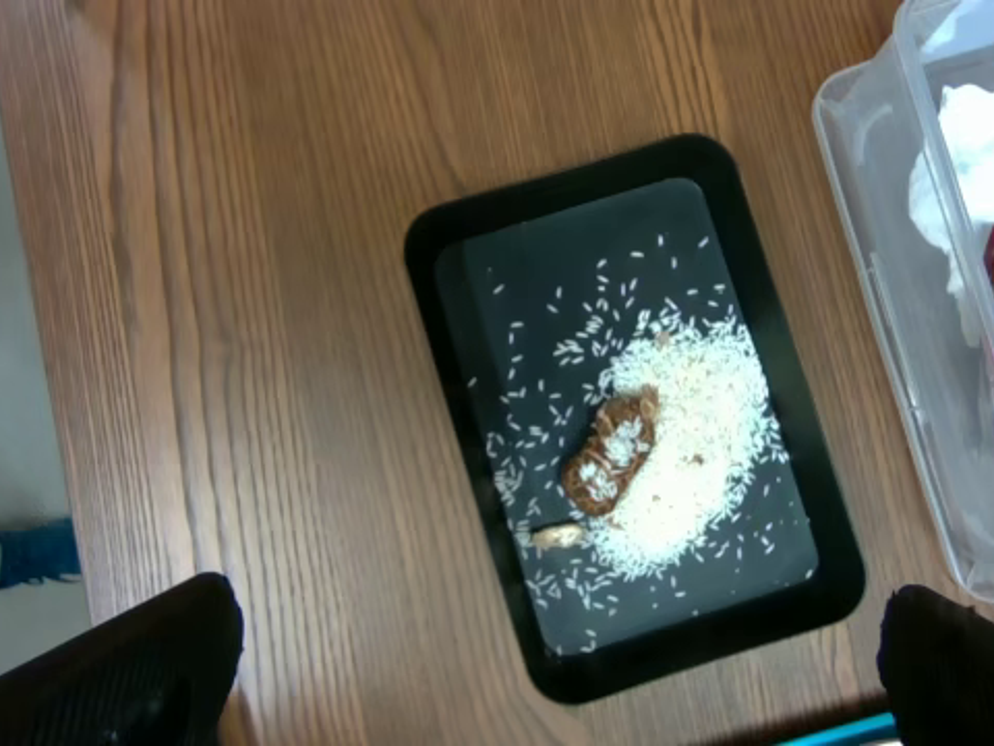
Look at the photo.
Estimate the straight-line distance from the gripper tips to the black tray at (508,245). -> 322 mm
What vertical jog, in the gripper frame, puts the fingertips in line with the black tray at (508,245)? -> 34 mm down
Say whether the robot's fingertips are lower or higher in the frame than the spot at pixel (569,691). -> higher
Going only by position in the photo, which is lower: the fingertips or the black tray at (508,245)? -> the fingertips
